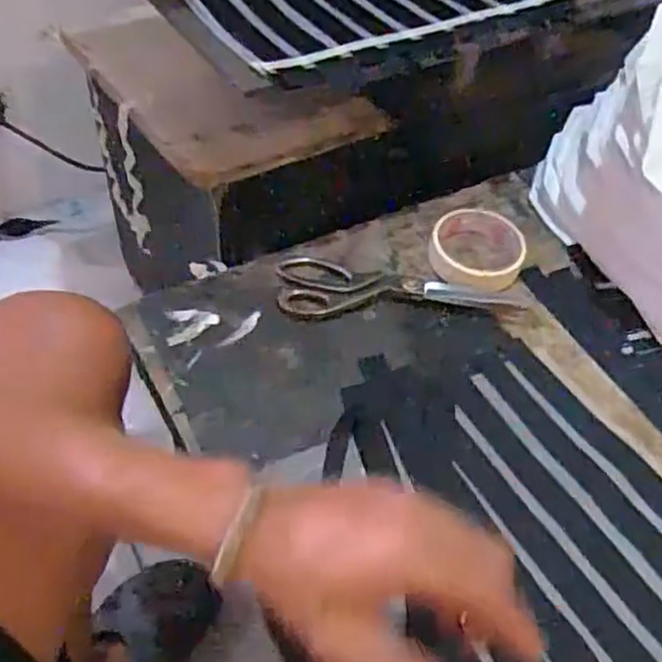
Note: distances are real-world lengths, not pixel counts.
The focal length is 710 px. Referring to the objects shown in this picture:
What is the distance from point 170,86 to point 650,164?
47.6 cm

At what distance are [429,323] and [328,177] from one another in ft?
0.763

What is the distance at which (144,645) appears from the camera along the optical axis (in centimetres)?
76.6

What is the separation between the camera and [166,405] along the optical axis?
55.6 centimetres

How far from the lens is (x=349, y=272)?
0.657m

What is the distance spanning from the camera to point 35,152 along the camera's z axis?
1.145 metres

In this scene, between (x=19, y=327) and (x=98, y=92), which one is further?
(x=98, y=92)

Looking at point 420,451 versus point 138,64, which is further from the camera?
point 138,64

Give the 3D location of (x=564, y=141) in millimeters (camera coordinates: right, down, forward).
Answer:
(247, -200, 768)

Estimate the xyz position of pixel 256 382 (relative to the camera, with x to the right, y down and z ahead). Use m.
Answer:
(-0.062, 0.042, 0.579)

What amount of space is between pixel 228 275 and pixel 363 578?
38.6cm

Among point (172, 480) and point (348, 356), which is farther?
point (348, 356)

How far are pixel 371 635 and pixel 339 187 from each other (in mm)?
549

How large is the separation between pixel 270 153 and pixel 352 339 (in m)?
0.236

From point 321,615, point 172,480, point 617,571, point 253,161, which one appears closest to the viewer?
point 321,615

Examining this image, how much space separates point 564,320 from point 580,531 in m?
0.215

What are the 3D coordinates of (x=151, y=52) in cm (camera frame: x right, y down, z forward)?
(-19.8, -30.4, 78.2)

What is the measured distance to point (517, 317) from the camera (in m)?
0.647

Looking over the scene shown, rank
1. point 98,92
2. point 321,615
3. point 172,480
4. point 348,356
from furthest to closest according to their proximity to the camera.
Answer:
point 98,92 > point 348,356 > point 172,480 > point 321,615

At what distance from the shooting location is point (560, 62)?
2.353 feet

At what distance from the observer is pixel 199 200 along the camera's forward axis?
82.5 centimetres

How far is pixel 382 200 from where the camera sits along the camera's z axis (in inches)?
31.13

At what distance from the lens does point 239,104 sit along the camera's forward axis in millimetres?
728
